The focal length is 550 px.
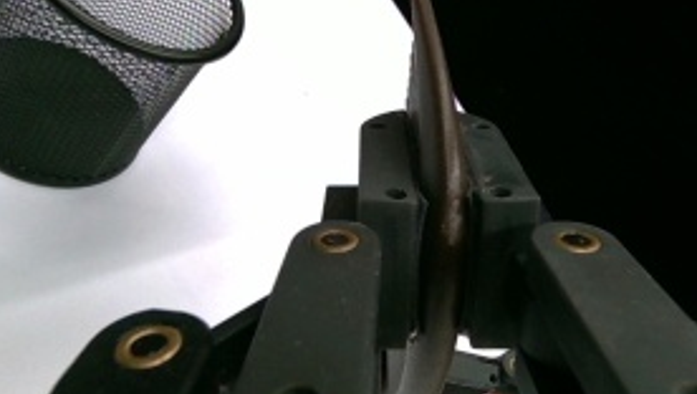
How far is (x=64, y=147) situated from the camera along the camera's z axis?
234 mm

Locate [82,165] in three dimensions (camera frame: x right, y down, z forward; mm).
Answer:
(-116, -14, 248)

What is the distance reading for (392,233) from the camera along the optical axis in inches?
3.30

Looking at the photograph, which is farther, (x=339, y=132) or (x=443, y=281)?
(x=339, y=132)

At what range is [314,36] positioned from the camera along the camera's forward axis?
458 mm

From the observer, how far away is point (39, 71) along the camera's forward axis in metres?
0.203

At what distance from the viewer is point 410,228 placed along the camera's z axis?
8.4cm

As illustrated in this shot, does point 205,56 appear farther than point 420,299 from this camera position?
Yes

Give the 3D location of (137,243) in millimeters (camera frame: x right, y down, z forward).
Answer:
(-97, 21, 265)

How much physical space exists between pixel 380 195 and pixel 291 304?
0.026 metres

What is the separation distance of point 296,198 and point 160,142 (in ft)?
0.290

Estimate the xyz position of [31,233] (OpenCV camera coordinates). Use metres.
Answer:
(-0.130, 0.015, 0.237)

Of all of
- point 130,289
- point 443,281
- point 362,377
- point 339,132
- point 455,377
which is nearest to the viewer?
point 362,377

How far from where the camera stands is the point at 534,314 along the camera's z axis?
7.9 cm

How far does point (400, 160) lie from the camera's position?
0.097 m

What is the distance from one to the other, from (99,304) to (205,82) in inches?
6.28

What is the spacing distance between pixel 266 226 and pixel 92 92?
0.134 m

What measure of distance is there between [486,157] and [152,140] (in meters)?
0.242

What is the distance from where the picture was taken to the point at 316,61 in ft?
1.446

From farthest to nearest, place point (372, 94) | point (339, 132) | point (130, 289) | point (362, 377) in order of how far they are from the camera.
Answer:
point (372, 94) > point (339, 132) > point (130, 289) > point (362, 377)

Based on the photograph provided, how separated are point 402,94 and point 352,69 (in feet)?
0.201

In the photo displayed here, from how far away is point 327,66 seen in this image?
44.7 cm
